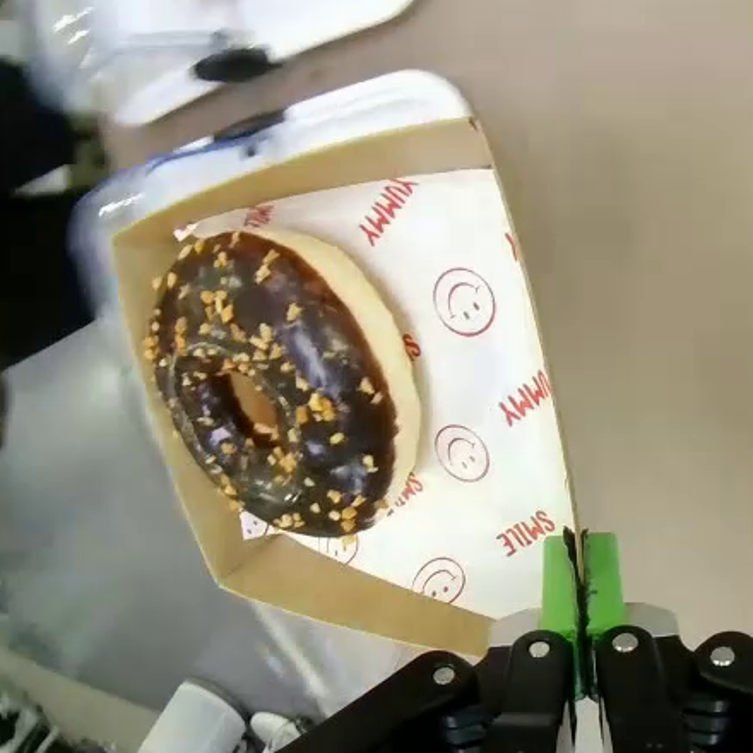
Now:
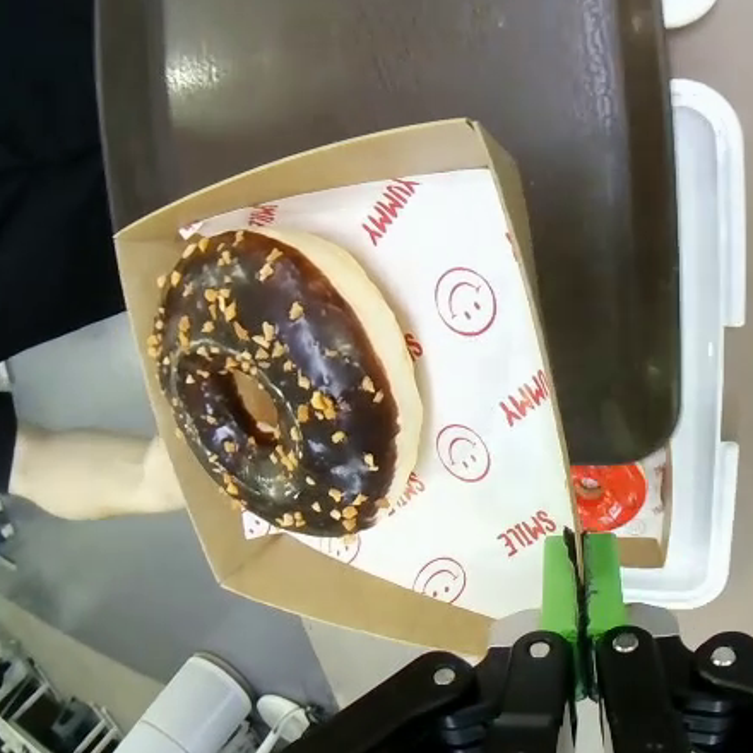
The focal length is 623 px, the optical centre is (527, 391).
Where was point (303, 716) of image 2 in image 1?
[294, 728]
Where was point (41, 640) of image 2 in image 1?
[45, 686]
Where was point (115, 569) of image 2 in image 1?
[99, 606]
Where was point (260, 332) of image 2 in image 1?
moved
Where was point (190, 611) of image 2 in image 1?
[175, 639]
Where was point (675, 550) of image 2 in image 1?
hidden
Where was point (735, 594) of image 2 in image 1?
hidden
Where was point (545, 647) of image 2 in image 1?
on the gripper
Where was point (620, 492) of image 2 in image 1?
hidden
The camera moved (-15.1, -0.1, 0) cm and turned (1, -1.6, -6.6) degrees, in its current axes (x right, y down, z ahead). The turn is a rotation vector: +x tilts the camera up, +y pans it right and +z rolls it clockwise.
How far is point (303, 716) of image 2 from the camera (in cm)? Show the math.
Same point in image 1: (294, 728)
Lens distortion: too large to triangulate
Estimated depth ≈ 237.2 cm
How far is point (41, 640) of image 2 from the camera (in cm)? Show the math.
Same point in image 1: (45, 686)
Lens distortion: too large to triangulate
Estimated depth ≈ 333.4 cm
